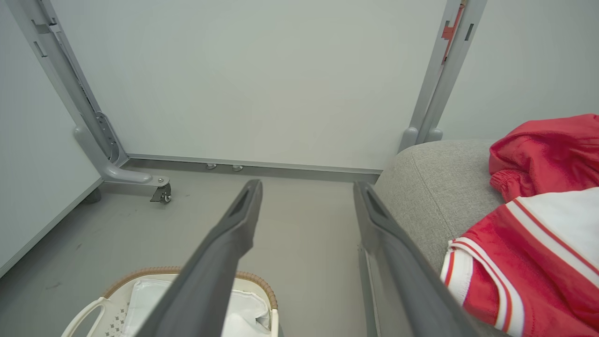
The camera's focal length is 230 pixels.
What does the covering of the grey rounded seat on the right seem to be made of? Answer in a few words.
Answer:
Woven fabric
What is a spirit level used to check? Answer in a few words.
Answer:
Whether a surface is level
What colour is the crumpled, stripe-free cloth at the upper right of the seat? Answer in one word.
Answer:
Red
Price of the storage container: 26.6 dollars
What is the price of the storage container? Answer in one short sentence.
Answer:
The storage container costs 26.6 dollars.
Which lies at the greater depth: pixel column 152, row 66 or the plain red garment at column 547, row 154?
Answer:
The more distant is pixel column 152, row 66.
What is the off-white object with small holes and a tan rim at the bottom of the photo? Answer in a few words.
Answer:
A basket
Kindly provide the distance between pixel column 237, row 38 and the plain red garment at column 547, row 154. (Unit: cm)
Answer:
I'd say 60.2cm.
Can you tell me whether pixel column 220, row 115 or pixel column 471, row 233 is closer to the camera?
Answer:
It's pixel column 471, row 233.
